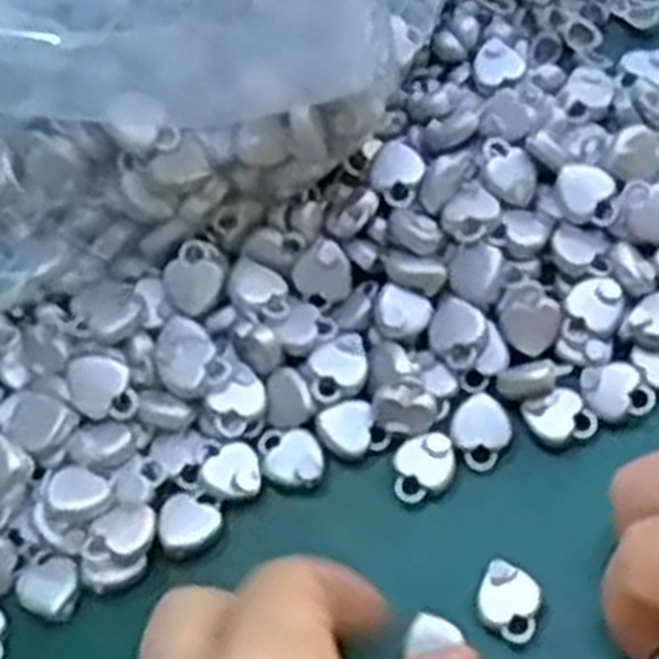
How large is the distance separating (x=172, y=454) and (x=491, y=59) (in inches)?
6.12

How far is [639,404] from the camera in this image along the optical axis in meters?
0.329

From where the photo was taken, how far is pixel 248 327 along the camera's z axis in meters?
0.343

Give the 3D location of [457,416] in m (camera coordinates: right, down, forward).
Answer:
(0.035, 0.024, 0.335)

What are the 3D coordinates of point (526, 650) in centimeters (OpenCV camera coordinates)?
(5.0, 8.2, 30.8)

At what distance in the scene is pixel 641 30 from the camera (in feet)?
1.293

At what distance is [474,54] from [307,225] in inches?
3.38

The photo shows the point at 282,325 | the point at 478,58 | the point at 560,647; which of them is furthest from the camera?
the point at 478,58

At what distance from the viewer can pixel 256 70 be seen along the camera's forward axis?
335 millimetres

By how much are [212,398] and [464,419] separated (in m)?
0.069

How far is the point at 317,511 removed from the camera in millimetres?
337

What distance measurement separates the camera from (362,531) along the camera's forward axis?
1.094 feet

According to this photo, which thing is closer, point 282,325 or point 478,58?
point 282,325

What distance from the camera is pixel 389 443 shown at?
0.339 metres

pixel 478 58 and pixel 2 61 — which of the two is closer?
pixel 2 61

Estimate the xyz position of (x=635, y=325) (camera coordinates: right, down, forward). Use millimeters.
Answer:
(84, -1, 330)

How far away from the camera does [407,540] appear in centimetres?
33.0

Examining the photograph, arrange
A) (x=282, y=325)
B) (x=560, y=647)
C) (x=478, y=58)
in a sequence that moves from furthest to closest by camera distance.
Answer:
1. (x=478, y=58)
2. (x=282, y=325)
3. (x=560, y=647)

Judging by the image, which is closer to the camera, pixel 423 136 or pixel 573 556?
pixel 573 556

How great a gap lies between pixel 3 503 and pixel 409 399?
111mm

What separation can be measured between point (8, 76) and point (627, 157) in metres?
0.168

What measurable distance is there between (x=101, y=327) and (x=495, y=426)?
0.364 ft

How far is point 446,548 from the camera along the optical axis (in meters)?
0.326
